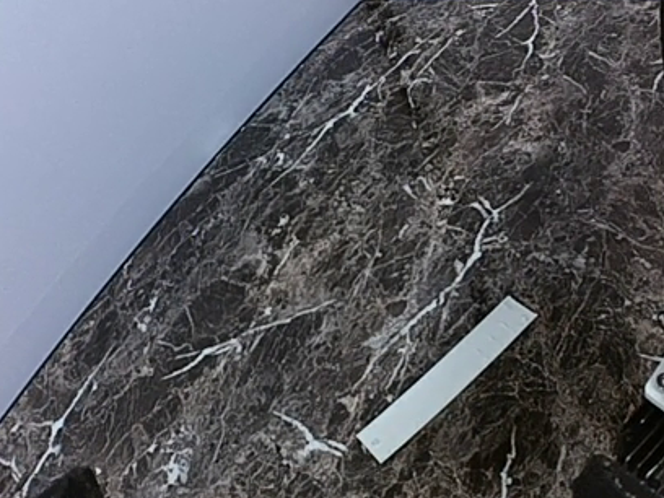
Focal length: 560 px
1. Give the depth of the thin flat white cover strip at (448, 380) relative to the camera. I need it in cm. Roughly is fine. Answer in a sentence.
The camera is separated from the thin flat white cover strip at (448, 380) by 38 cm.
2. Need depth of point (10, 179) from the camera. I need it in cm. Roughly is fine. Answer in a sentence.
Looking through the camera, point (10, 179) is about 52 cm away.
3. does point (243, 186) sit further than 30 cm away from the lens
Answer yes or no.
Yes
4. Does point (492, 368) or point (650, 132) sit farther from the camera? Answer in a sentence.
For point (492, 368) versus point (650, 132), the deeper object is point (650, 132).
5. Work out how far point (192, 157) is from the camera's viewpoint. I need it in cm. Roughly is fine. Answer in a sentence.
The depth of point (192, 157) is 69 cm.
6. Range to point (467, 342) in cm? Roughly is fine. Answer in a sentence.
Point (467, 342) is at a depth of 39 cm.
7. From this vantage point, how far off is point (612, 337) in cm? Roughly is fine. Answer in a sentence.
The photo places point (612, 337) at a depth of 35 cm.
